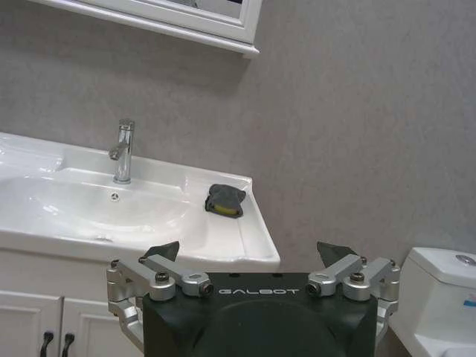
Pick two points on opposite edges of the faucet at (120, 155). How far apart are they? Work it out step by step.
True size ≈ 18.9 cm
Edge pixels: (118, 183), (123, 119)
Apparent size = √((123 − 118)² + (183 − 119)²) = 64 px
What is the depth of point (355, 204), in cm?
99.7
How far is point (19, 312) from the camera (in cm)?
52.0
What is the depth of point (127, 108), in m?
0.860
